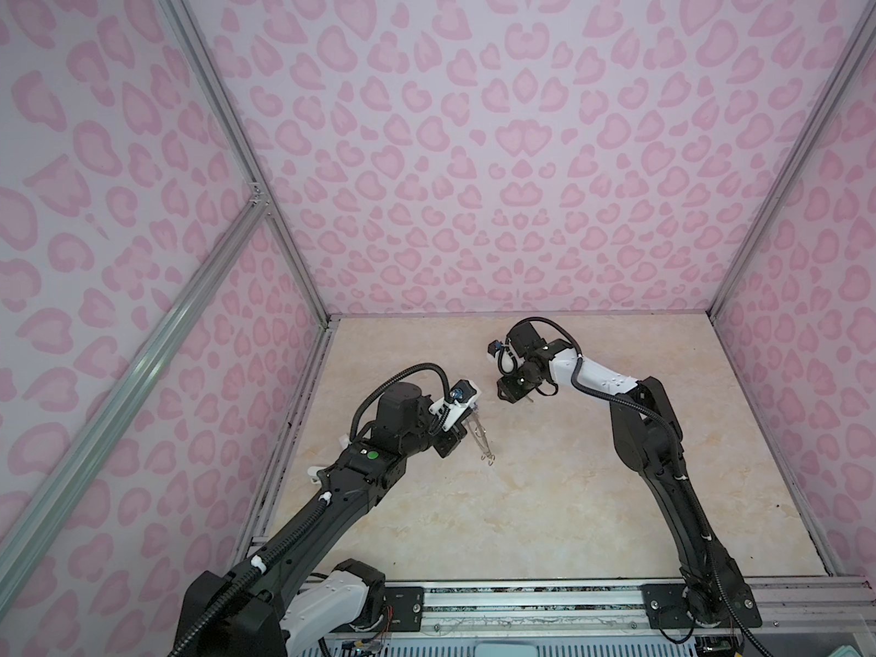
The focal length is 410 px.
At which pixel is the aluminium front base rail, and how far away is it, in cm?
(488, 609), 76.3 cm
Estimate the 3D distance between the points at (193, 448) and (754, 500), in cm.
113.4
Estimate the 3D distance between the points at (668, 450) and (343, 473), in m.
0.473
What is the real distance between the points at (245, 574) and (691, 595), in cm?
64.9
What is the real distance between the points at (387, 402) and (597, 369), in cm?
35.9
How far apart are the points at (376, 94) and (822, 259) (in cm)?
99.1
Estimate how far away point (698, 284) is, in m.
1.201
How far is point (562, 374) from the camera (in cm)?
77.0
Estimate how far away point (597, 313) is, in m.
1.256
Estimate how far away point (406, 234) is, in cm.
106.6
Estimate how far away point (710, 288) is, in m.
1.205
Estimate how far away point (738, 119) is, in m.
0.859
